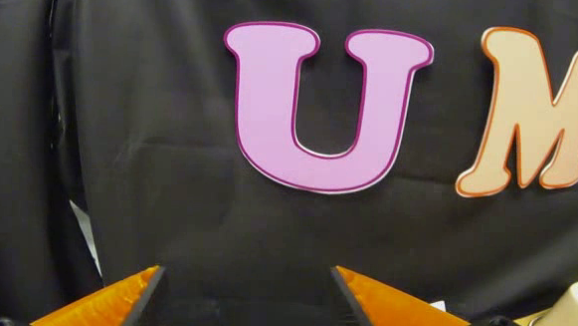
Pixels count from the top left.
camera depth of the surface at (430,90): 41.7 cm
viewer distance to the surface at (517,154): 42.0 cm
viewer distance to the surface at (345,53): 42.5 cm
